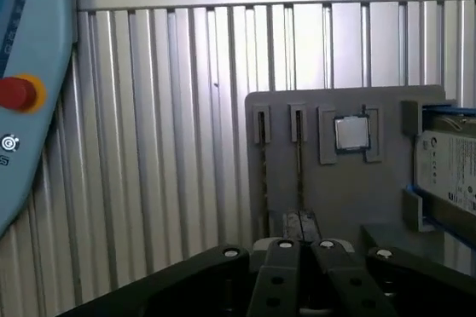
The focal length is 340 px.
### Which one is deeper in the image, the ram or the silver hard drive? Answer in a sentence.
Comparing the silver hard drive with the ram, the object at greater depth is the ram.

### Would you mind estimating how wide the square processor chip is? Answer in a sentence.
The width of the square processor chip is 3.3 cm.

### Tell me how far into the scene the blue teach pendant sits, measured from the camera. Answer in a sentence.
The blue teach pendant lies at roughly 29.3 cm from the camera.

